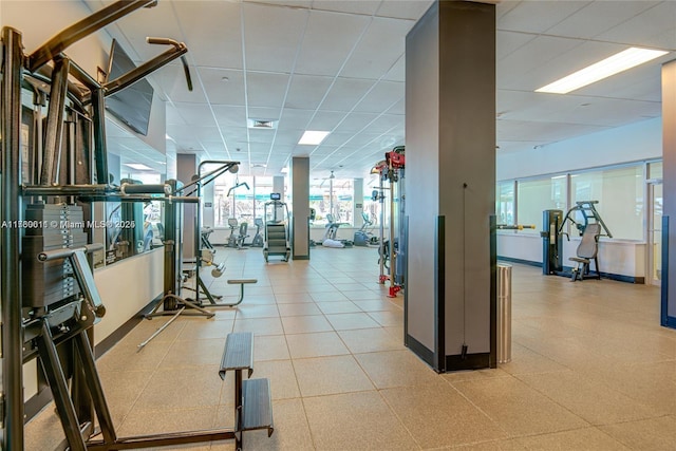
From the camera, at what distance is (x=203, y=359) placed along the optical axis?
10.6 feet

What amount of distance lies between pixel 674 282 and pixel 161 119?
23.2ft

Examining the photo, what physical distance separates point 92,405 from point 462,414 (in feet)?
7.48

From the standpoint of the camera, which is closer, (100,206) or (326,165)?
(100,206)

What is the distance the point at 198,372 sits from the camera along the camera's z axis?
2.96 metres

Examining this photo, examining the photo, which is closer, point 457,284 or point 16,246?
point 16,246

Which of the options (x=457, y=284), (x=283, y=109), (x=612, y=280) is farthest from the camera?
(x=612, y=280)

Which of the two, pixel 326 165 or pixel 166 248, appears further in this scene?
pixel 326 165

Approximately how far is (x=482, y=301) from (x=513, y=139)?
650cm

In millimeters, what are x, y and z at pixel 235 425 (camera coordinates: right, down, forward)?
(-602, 1166, 2096)

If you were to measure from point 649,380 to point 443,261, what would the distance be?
1.82 metres

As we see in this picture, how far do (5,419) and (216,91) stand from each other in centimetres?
475

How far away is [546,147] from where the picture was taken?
886cm

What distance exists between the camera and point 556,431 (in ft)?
7.03

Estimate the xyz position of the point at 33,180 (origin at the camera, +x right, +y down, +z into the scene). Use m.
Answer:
(-1.37, -0.20, 1.61)

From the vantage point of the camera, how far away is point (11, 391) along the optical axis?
132cm

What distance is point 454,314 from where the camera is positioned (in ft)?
9.70

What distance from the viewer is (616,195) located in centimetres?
761

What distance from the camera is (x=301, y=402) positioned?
8.11ft

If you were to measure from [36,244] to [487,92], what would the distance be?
3.16 m

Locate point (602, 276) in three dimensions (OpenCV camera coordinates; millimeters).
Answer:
(5606, 1074, 7602)

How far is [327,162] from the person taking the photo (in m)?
11.6

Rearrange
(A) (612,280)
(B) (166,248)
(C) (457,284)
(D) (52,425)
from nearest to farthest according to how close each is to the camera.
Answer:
(D) (52,425)
(C) (457,284)
(B) (166,248)
(A) (612,280)
